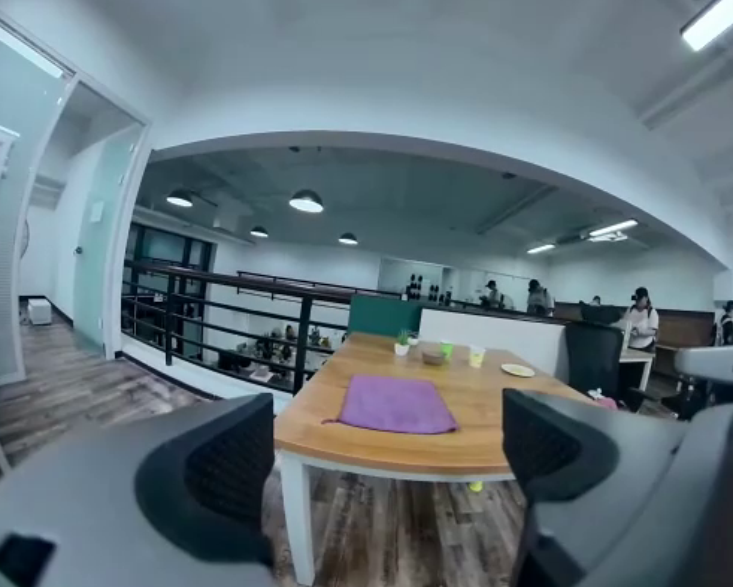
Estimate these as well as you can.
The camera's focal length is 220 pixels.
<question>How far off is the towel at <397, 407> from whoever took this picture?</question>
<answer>554 mm</answer>
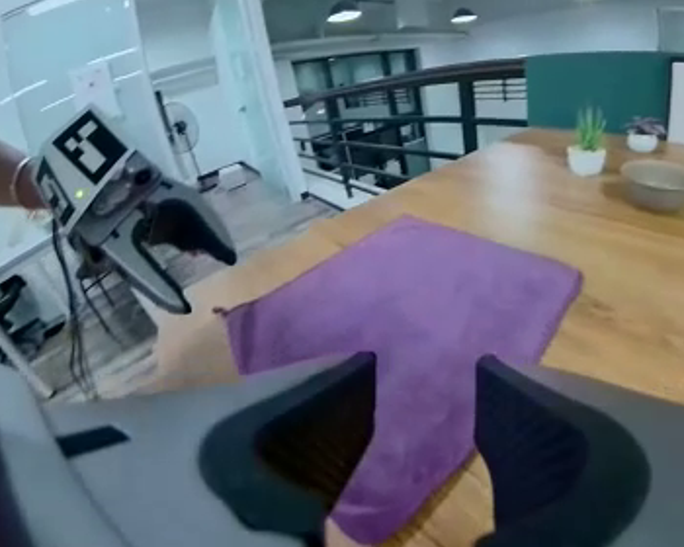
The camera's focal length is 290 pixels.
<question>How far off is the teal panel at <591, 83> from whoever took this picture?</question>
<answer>487 mm</answer>
